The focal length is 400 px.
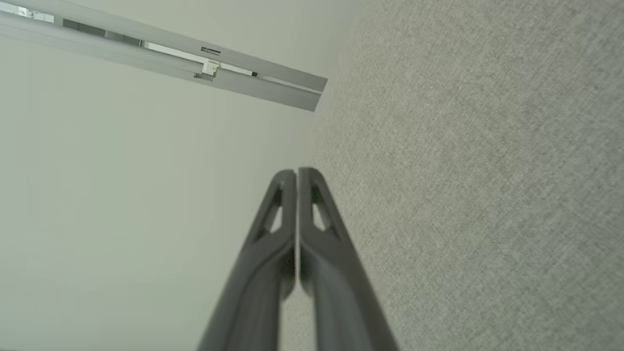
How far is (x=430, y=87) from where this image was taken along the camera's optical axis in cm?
25.2

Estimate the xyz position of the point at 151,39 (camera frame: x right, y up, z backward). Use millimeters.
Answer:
(-292, 246, -685)

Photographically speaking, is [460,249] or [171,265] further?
[171,265]

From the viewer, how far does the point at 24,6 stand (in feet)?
2.02

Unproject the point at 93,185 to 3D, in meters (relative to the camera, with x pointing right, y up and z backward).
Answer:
(-0.486, -0.022, -0.849)

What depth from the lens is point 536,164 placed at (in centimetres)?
17.4

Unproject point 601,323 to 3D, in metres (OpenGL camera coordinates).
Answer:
(0.099, -0.051, -0.144)

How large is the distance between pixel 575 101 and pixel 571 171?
2.9 centimetres

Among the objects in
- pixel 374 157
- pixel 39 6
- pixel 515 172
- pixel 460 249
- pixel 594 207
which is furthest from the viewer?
pixel 39 6

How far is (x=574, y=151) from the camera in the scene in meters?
0.16

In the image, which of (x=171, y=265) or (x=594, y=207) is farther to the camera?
(x=171, y=265)

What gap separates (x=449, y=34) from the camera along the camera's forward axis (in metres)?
0.24

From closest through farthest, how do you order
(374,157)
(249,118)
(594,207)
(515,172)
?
1. (594,207)
2. (515,172)
3. (374,157)
4. (249,118)

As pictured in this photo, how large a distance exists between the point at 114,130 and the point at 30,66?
0.19 metres

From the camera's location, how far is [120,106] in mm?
750

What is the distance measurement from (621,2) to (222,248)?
974 mm

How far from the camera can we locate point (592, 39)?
0.16 m

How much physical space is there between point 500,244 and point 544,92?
69mm

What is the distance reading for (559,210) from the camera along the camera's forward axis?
16.3 cm

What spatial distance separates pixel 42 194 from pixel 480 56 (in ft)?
3.09

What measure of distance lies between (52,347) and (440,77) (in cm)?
138.6

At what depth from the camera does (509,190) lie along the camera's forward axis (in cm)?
18.4

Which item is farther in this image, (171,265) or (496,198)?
(171,265)
